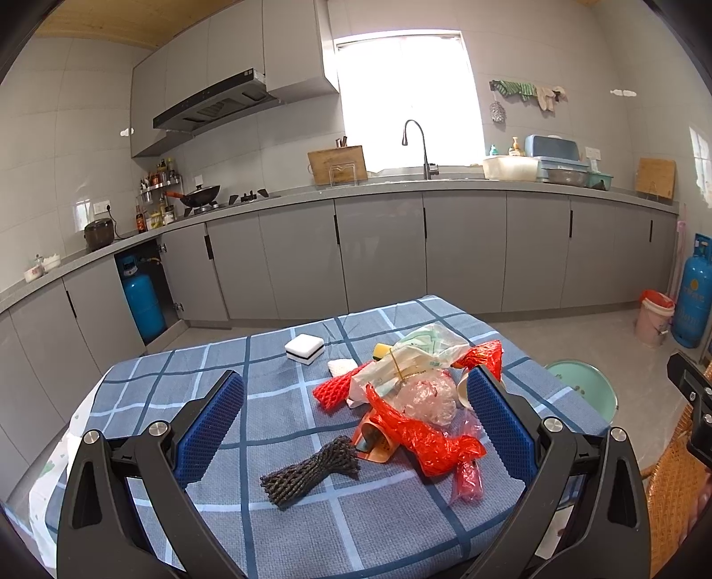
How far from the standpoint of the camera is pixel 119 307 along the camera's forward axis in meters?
1.187

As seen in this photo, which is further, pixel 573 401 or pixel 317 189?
pixel 317 189

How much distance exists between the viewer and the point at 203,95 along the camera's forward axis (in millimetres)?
1194

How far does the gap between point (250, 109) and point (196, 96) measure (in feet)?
1.560

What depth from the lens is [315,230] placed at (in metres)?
1.361

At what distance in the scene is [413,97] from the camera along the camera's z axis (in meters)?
1.476

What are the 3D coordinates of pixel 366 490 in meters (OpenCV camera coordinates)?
(0.016, 0.218, 0.246)

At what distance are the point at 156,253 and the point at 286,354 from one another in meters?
1.780

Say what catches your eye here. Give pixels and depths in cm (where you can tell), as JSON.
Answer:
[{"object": "white-and-black sponge block", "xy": [305, 349], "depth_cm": 48.0}, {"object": "pale green bag", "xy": [428, 345], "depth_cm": 32.8}, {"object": "blue checked tablecloth", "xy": [187, 379], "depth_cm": 46.0}, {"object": "clear bag", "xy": [428, 397]}]

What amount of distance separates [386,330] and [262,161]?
1768mm

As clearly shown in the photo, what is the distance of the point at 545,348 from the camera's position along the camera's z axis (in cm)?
111.2

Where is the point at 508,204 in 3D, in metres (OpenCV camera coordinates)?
(0.757, -0.427, 1.131)

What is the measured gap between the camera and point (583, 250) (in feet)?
3.655

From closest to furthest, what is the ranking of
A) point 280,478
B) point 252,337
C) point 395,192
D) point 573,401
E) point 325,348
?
point 280,478 → point 573,401 → point 325,348 → point 252,337 → point 395,192

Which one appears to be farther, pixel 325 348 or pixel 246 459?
pixel 325 348

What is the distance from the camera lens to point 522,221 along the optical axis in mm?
1147

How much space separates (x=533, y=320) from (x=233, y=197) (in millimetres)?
1984

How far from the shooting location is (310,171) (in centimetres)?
177.1
